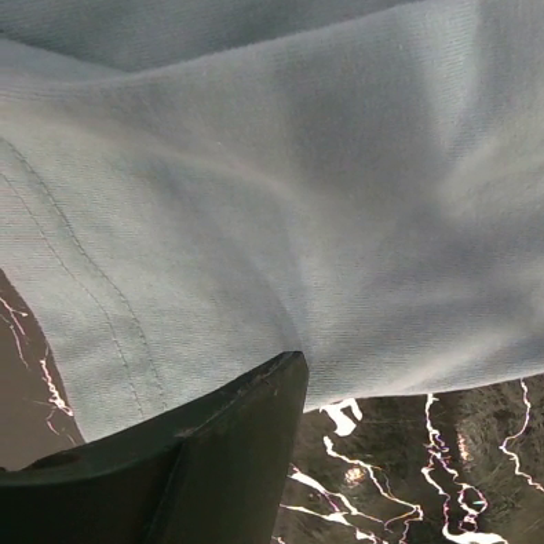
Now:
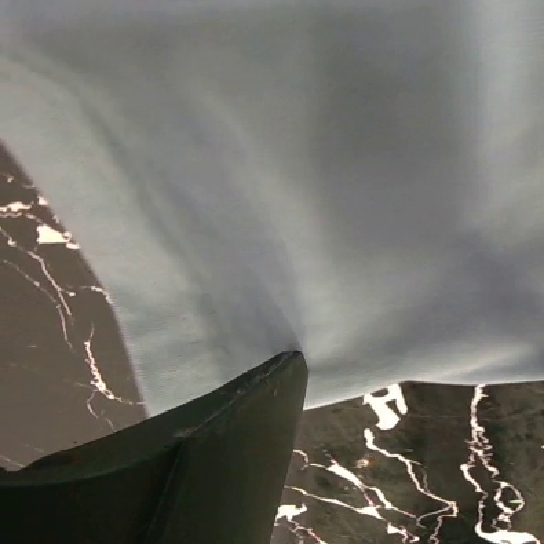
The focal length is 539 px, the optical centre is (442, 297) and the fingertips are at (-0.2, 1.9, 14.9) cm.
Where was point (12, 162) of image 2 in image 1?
out of view
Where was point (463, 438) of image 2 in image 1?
[421, 442]
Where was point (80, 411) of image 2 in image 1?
[41, 428]
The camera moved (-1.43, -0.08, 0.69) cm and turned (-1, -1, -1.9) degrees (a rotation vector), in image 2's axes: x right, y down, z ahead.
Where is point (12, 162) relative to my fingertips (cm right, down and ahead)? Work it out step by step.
Match in image 1: out of view, so can't triangulate
Depth ≈ 12.1 cm
Right of the camera ≈ -9.8 cm
Down from the camera ≈ -3.1 cm
Offset = (right, down, depth) − fingertips = (-9.8, -3.1, 12.1) − (-0.2, 1.9, 14.9) = (-9.6, -5.0, -2.8) cm
Between the fingers? no
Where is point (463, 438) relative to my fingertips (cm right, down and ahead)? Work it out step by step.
Match in image 1: (421, 442)
Lens distortion: small
Without the rotation = (421, 442) rotated by (1, 1, 1.9) degrees = (426, 431)
Disparity in x = 426 − 463 = -37 px
Pixels from centre = 426 − 442 = -16 px
Depth = (focal length × move right − pixels from centre × move ahead) / disparity = (539 × (-1.43) − (-16) × 0.69) / (-37) = (-770.77 − (-11.04)) / (-37) = -759.73 / (-37) = 20.5 cm
Right of the camera = (x − centre x) × depth / focal length = (463 − 442) × 20.5 / 539 = 0.8 cm
Down from the camera = (y − centre y) × depth / focal length = (438 − 297) × 20.5 / 539 = 5.4 cm
Offset = (right, down, depth) − fingertips = (0.8, 5.4, 20.5) − (-0.2, 1.9, 14.9) = (1.0, 3.5, 5.6) cm
Between the fingers? no
